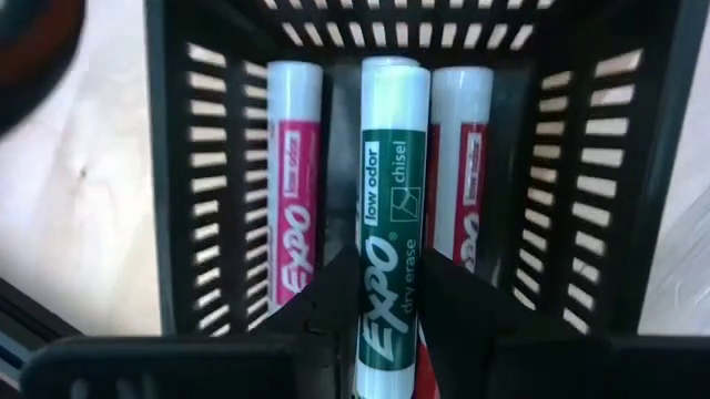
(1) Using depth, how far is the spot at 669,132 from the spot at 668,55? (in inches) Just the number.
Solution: 0.6
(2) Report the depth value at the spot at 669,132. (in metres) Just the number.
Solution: 0.069
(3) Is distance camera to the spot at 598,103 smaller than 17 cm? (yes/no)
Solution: yes
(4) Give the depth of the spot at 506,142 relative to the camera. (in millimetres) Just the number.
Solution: 121
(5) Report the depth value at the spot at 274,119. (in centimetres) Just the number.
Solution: 11.7
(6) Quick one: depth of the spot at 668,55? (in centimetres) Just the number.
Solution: 6.7
